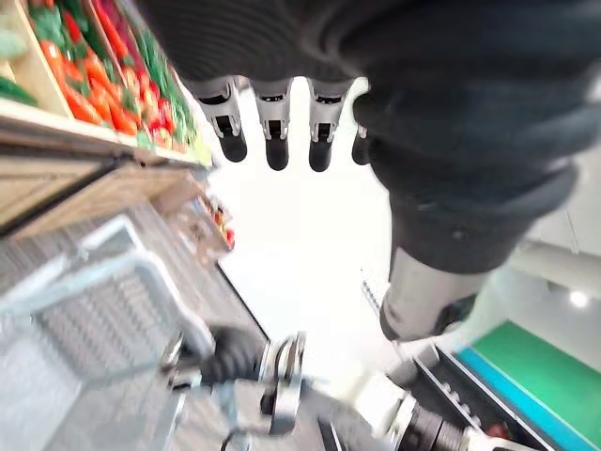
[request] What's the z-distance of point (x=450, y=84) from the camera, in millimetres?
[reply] Around 64 millimetres.
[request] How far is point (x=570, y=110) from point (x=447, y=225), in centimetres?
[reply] Around 4.8 centimetres.
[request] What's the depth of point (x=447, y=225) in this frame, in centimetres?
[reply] Around 10.6 centimetres.
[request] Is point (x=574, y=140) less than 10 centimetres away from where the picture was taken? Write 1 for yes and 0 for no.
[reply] 1
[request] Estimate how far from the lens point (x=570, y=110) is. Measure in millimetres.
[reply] Around 66 millimetres.
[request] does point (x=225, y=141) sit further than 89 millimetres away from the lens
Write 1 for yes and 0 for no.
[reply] 1
